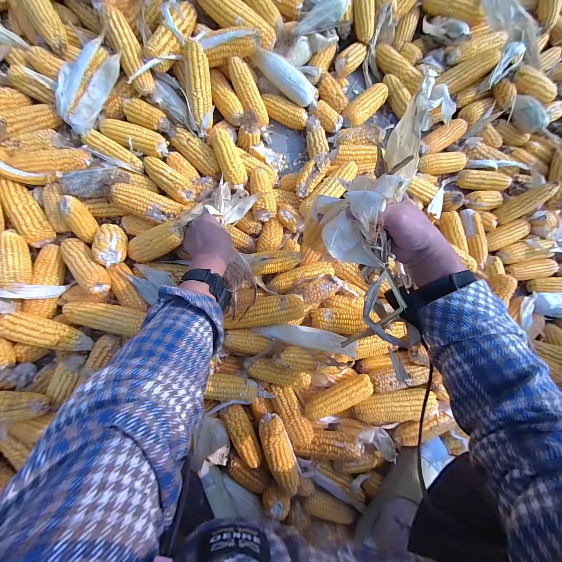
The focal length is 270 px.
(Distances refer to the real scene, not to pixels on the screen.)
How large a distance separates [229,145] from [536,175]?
0.78 meters

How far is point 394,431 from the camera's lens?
539mm

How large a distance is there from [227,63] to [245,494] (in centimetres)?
87.4

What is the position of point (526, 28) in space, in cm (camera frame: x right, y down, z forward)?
(67.6, -69.6, 73.4)

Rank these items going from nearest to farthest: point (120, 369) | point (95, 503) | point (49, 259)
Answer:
point (95, 503), point (120, 369), point (49, 259)

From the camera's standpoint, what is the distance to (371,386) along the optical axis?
52.2 centimetres

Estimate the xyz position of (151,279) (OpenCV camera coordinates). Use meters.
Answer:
(-0.250, -0.003, 0.513)

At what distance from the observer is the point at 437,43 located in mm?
707

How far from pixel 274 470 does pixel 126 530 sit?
1.223 ft

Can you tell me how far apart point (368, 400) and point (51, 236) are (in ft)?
2.29

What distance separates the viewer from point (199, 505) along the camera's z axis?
0.42 meters

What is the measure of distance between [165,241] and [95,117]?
33.4 centimetres

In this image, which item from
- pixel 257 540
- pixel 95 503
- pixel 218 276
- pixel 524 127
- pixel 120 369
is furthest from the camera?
pixel 524 127

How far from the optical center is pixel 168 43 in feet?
1.75

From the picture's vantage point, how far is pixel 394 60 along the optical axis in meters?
0.67

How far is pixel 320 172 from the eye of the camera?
57.3 centimetres

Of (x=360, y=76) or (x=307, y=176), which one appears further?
(x=360, y=76)

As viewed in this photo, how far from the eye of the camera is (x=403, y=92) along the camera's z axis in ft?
2.19

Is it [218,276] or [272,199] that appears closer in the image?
[218,276]

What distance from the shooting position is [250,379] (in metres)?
0.50

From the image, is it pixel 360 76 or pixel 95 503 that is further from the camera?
pixel 360 76

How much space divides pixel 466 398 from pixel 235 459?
41.9cm

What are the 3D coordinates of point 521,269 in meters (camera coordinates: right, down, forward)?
(0.598, -0.030, 0.663)
